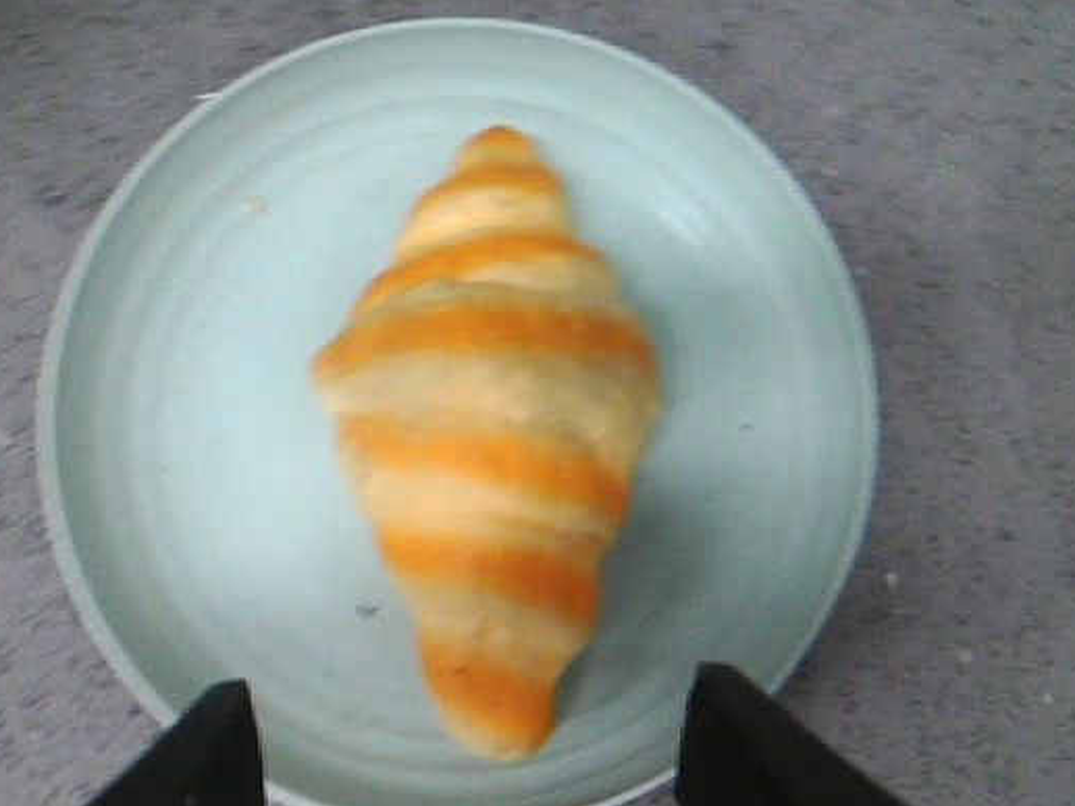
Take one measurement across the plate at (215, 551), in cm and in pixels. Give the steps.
Actual size: about 20.1 cm
Opposite edges: (116, 189), (797, 659)
Apparent size = sqrt((797 - 116)^2 + (659 - 189)^2) = 827 px
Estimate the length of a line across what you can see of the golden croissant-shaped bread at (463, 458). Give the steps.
Actual size: about 7.9 cm
Opposite edges: (358, 499), (657, 384)
Apparent size = sqrt((657 - 358)^2 + (499 - 384)^2) = 320 px
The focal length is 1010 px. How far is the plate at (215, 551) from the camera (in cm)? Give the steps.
Distance from the camera = focal length * actual size / apparent size = 1010 * 20.1 / 827 = 24.5 cm
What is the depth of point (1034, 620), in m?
0.279
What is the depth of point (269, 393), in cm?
26.9
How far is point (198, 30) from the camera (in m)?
0.293
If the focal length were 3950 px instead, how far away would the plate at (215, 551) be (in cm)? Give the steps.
Distance from the camera = focal length * actual size / apparent size = 3950 * 20.1 / 827 = 96.0 cm
